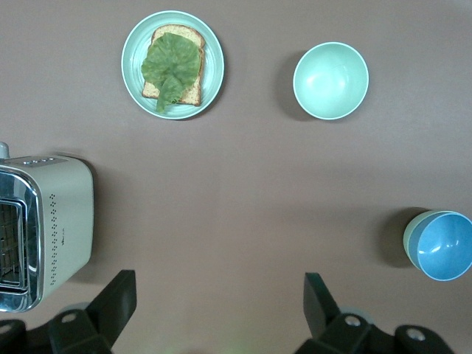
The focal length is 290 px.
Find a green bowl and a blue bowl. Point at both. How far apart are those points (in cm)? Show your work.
Green bowl: at (407, 237), depth ≈ 57.0 cm
Blue bowl: at (444, 245), depth ≈ 58.9 cm
Difference across the image ≈ 9.1 cm
Depth difference = 58.9 - 57.0 = 1.9 cm
Straight-line distance = sqrt(difference across the image^2 + depth difference^2) = sqrt(9.1^2 + 1.9^2) = 9.3 cm
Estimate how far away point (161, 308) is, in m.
0.67
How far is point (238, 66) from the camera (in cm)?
56.4
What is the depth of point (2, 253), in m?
0.48
